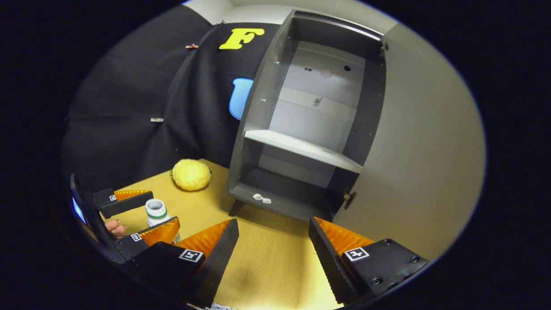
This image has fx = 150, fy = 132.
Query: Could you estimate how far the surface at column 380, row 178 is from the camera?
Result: 8.8 in
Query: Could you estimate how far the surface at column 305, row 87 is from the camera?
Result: 21.4 in
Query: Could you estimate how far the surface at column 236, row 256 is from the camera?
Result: 10.6 in
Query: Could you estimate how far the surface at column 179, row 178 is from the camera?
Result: 17.7 in
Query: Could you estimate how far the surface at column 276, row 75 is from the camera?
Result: 16.3 in
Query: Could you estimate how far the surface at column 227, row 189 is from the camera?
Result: 15.7 in
